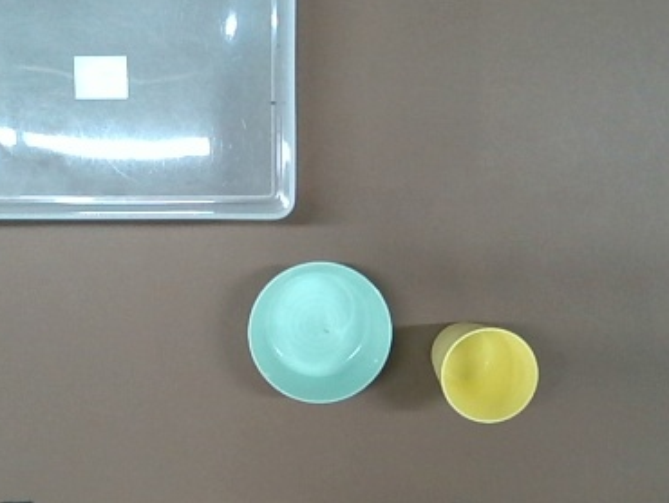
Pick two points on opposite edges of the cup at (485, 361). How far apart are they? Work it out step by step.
Physical span ≈ 7.7 cm
Edges: (485, 326), (485, 422)
Span in pixels = 422 - 326 = 96 px
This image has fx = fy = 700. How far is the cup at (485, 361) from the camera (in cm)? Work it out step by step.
Depth = focal length · physical span / span in pixels = 700 · 7.7 / 96 = 56.1 cm
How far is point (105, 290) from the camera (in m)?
0.619
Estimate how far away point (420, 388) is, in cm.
63.5
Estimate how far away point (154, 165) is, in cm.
60.6
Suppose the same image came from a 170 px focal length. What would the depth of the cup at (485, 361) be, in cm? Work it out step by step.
Depth = focal length · physical span / span in pixels = 170 · 7.7 / 96 = 13.6 cm
